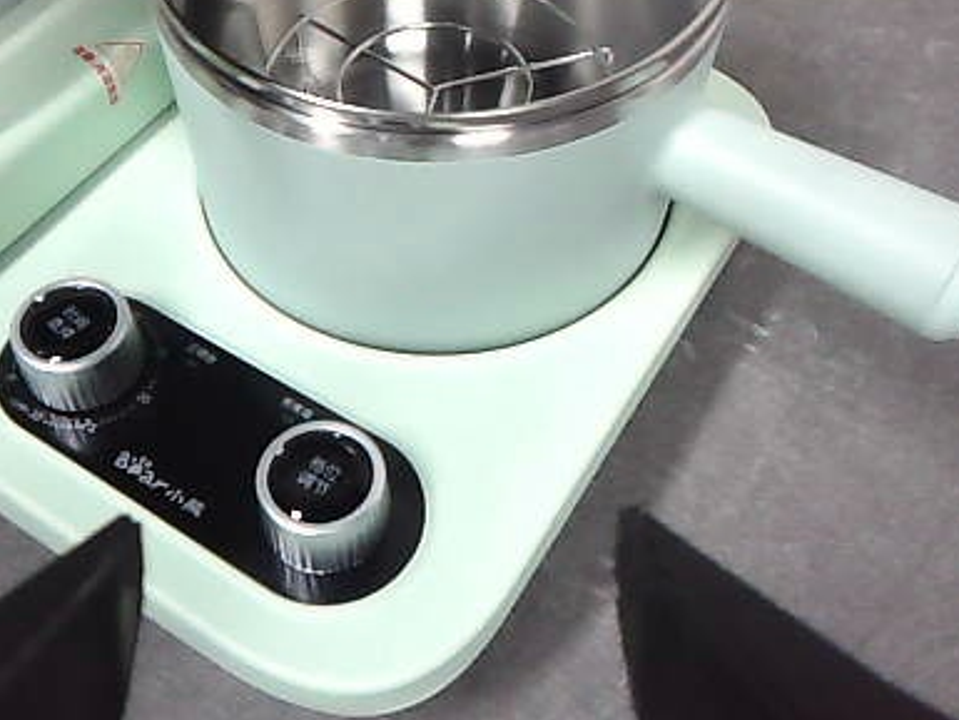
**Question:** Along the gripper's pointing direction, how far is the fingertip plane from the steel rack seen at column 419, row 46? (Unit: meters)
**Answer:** 0.263 meters.

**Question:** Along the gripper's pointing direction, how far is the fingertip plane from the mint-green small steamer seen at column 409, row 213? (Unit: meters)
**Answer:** 0.160 meters.

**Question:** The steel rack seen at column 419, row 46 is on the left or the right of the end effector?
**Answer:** Hmm, right.

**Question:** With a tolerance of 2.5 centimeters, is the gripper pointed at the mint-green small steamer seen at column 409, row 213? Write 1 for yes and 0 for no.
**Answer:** 1

